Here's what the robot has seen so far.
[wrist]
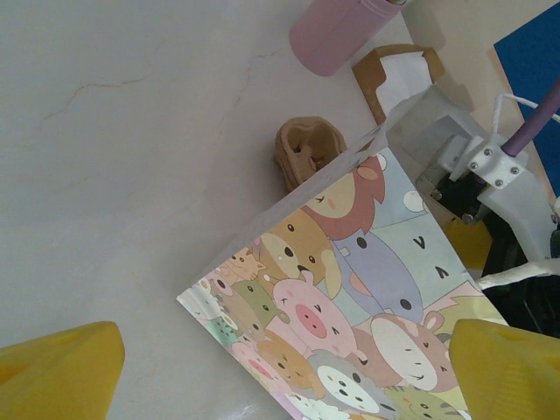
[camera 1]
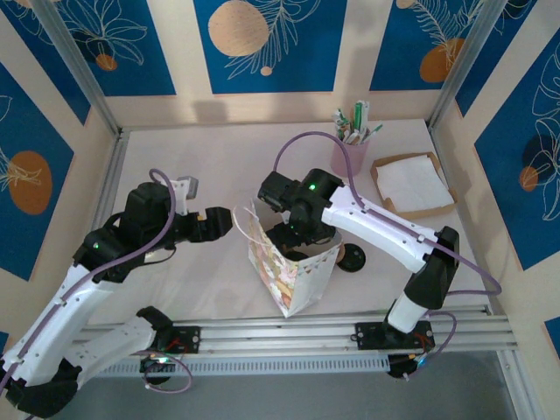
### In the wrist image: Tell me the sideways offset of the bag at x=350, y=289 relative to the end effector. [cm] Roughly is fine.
4 cm right

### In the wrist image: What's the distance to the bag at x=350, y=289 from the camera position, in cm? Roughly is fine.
about 19 cm

